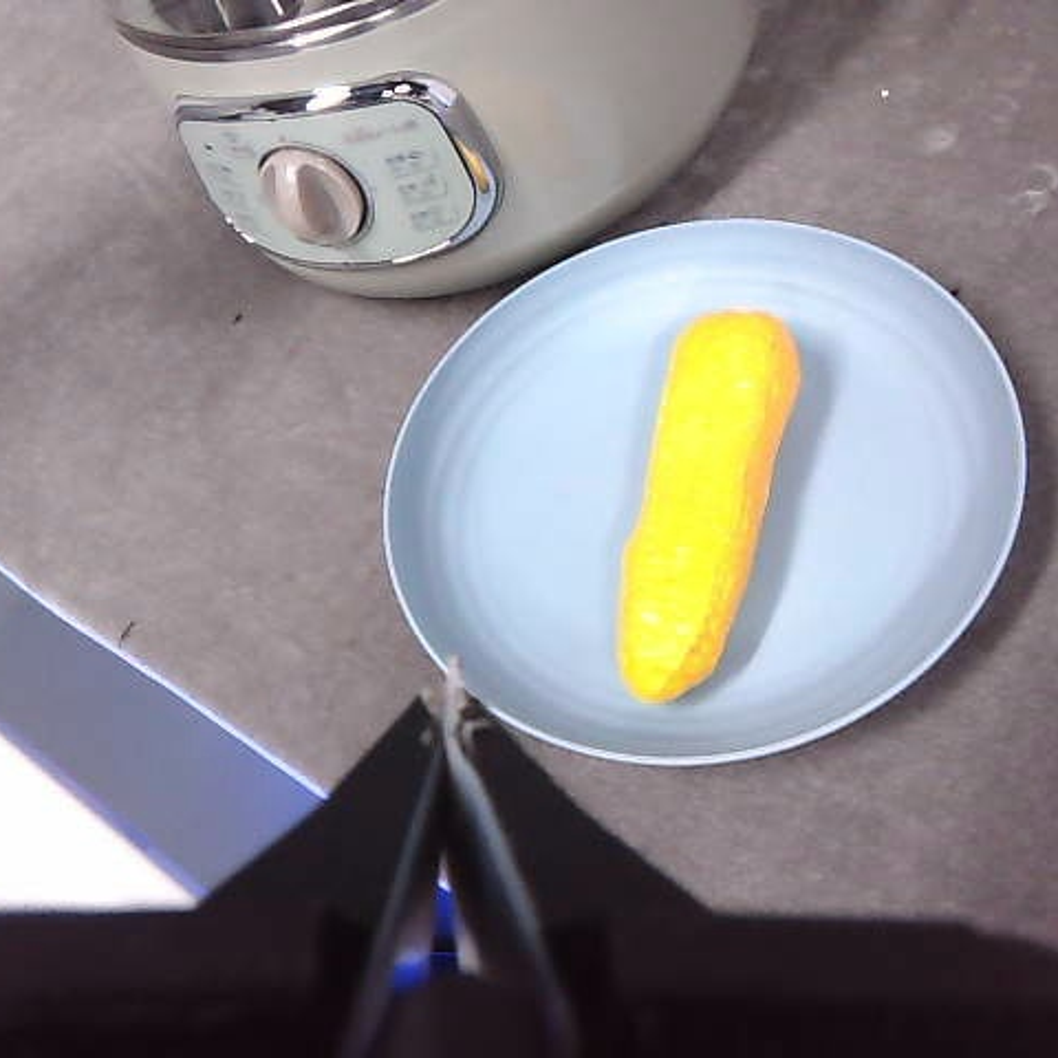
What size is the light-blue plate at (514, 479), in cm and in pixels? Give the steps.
Actual size ≈ 19.8 cm
Opposite edges: (386, 492), (1021, 492)
Apparent size = 1021 - 386 = 635 px
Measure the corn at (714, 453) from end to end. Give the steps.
Actual size ≈ 12.8 cm
Opposite edges: (652, 702), (750, 311)
Apparent size = √((750 - 652)² + (702 - 311)²) = 403 px
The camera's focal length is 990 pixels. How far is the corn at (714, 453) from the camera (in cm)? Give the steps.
Distance from the camera = focal length · actual size / apparent size = 990 · 12.8 / 403 = 31.4 cm
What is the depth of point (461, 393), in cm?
37.4
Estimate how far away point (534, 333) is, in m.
0.378
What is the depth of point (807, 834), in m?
0.277
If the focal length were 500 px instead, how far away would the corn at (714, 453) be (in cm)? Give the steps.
Distance from the camera = focal length · actual size / apparent size = 500 · 12.8 / 403 = 15.9 cm
